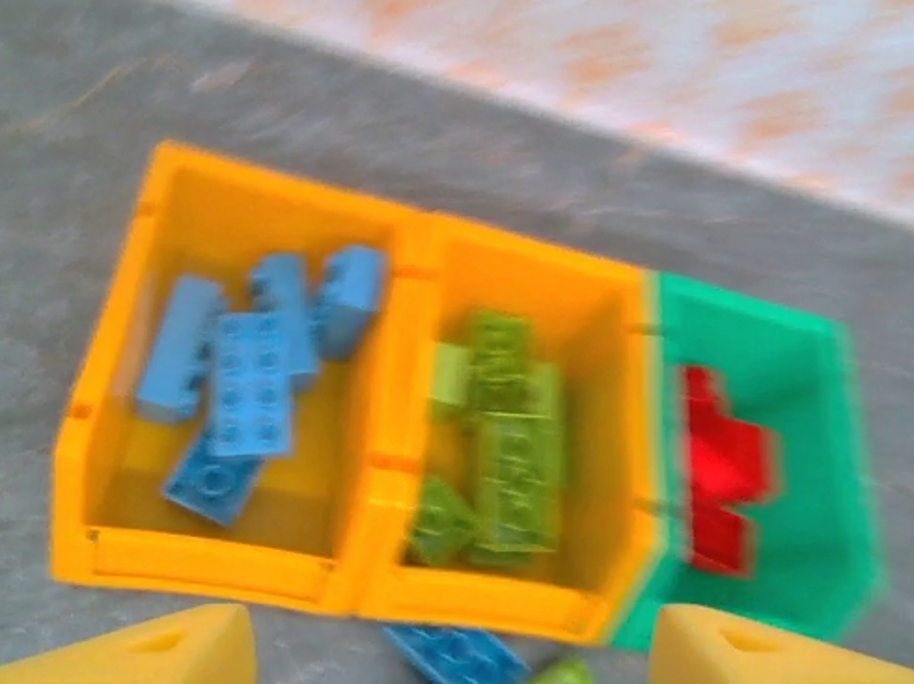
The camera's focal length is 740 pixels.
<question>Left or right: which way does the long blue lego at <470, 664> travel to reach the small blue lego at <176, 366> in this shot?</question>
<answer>left</answer>
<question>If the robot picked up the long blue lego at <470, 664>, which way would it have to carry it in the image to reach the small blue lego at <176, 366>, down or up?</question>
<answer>up</answer>
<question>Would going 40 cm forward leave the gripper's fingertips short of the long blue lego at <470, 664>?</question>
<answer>no</answer>
